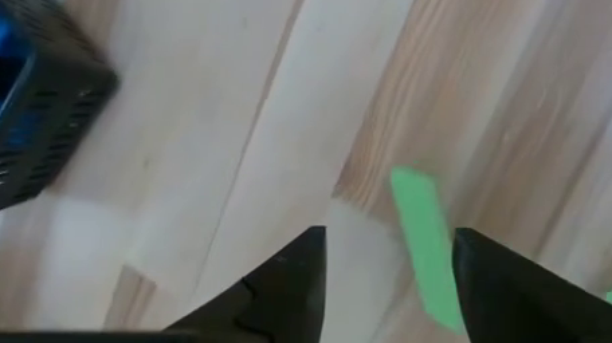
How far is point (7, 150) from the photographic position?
198 mm

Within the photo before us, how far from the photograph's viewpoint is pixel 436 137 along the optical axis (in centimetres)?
15.7

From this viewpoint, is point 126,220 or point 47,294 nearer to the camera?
point 126,220

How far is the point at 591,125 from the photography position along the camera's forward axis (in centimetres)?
13.5

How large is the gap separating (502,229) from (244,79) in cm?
12.0

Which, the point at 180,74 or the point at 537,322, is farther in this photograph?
the point at 180,74

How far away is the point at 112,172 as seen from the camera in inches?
8.82

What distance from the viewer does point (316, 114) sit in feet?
0.58

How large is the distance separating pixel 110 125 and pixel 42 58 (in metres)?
0.05

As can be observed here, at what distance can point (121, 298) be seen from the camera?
224 mm

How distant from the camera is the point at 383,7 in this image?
164 mm

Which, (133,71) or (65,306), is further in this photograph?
(65,306)

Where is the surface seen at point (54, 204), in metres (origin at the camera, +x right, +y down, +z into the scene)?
(-0.131, 0.017, 0.242)

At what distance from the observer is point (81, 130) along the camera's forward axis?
0.747ft

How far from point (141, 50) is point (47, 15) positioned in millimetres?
41

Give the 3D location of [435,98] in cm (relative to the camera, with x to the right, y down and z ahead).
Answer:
(4.8, -2.7, 15.6)

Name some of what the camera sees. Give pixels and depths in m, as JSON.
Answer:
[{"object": "green block", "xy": [424, 249], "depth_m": 0.159}]

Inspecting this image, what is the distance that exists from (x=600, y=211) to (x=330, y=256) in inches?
3.88
